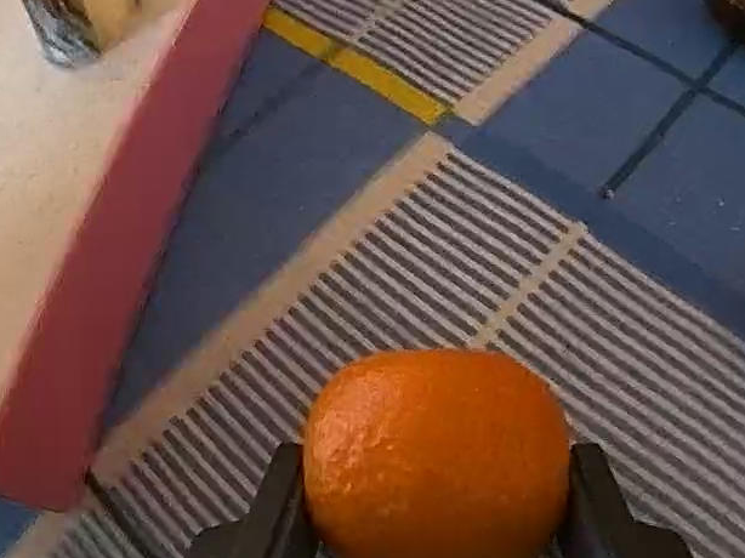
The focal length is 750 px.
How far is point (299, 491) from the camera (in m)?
0.10
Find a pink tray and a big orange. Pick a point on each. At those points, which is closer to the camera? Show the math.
Pink tray: pixel (212, 27), depth ≈ 16.3 cm
Big orange: pixel (436, 470), depth ≈ 10.1 cm
Comparison: 10.1 < 16.3
Closer: big orange
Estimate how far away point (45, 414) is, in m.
0.12
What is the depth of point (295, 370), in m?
0.14
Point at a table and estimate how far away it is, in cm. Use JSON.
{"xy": [698, 170], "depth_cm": 15.5}
